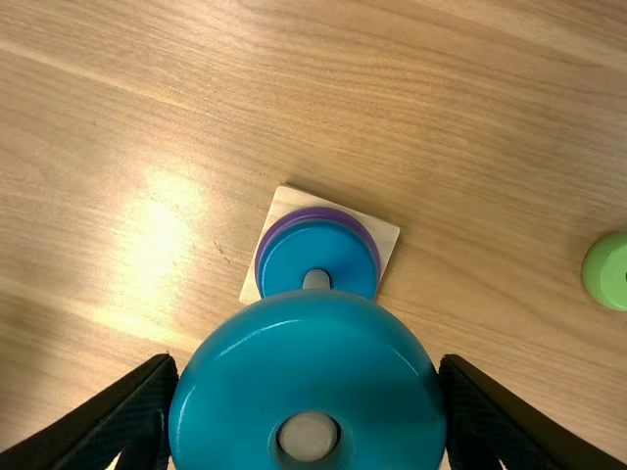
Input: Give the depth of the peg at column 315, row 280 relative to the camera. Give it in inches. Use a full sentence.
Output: The depth of the peg at column 315, row 280 is 7.8 inches.
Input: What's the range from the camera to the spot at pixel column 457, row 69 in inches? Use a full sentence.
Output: The spot at pixel column 457, row 69 sits 9.6 inches from the camera.
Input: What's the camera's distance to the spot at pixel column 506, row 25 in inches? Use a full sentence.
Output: The depth of the spot at pixel column 506, row 25 is 9.4 inches.
